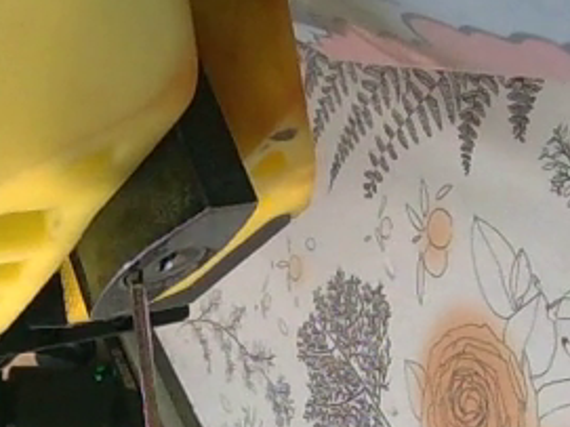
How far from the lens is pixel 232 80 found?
8.9 cm

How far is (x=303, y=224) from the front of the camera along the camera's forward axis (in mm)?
284

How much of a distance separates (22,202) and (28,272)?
0.064ft

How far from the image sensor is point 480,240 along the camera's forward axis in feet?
0.662

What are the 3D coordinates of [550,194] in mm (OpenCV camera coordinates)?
(55, -4, 183)

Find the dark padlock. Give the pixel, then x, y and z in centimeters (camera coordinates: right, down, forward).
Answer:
(173, 211), at (-1.2, 0.0, 8.7)

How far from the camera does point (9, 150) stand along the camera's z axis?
77 mm

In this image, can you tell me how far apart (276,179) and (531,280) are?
0.335 ft

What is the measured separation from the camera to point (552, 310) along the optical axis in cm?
18.1

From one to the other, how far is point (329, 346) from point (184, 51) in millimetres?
195

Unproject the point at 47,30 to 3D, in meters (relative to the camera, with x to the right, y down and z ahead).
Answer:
(-0.023, -0.018, 0.078)

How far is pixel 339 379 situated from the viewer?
0.257m

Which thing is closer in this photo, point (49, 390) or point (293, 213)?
point (293, 213)

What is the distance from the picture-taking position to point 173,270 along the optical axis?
0.330 ft

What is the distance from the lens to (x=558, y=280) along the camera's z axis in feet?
0.588

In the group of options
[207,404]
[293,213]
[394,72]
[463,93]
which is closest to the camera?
[293,213]

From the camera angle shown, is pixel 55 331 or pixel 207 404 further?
pixel 207 404

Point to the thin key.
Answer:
(150, 402)

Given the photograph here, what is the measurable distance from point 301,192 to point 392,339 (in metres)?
0.133
